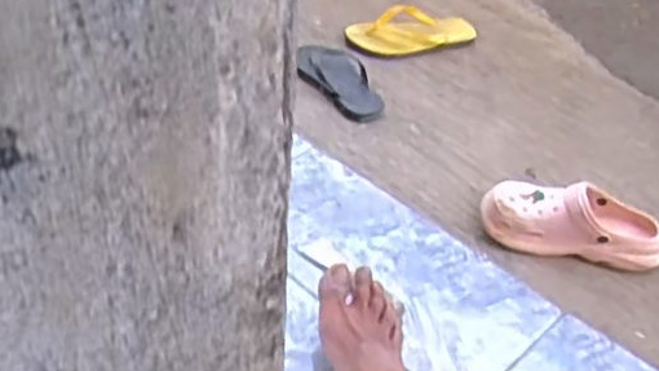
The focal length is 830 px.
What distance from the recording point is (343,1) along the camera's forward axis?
1623mm

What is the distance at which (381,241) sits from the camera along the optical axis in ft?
3.52

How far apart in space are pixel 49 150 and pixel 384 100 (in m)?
1.30

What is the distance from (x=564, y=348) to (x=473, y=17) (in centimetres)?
84.6

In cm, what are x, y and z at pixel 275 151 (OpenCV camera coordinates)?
(-0.9, -0.6, 13.7)

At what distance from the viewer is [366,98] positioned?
4.489ft

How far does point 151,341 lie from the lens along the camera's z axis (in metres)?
0.14

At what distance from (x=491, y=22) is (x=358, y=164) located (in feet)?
1.69

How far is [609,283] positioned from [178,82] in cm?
112.8

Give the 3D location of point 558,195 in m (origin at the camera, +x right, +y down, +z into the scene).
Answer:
(0.309, 0.012, 1.177)

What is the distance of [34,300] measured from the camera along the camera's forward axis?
0.11 m

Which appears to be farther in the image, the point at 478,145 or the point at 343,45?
the point at 343,45

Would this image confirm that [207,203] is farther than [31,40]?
Yes

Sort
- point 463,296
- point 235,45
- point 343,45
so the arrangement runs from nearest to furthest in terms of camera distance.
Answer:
point 235,45 < point 463,296 < point 343,45

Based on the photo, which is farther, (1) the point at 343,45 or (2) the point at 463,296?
(1) the point at 343,45

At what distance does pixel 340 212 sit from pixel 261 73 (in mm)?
981

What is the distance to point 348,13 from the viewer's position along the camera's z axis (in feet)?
5.29

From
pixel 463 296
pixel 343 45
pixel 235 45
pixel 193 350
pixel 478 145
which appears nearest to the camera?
pixel 235 45

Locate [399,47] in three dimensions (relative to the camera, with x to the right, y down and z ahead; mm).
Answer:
(125, -250, 1498)

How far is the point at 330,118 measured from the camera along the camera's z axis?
1327 millimetres

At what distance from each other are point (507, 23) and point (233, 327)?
60.85 inches

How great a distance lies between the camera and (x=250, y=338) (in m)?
0.16

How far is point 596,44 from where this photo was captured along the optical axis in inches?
71.44
